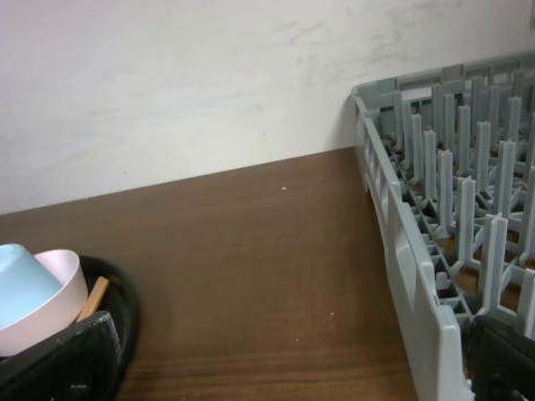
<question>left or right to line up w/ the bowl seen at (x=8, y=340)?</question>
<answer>It's left for the bowl seen at (x=8, y=340).</answer>
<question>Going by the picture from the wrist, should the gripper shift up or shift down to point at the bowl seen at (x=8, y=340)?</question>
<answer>Direction: down.</answer>
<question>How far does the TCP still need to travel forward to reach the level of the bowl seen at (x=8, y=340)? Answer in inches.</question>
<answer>6.4 inches ahead.</answer>
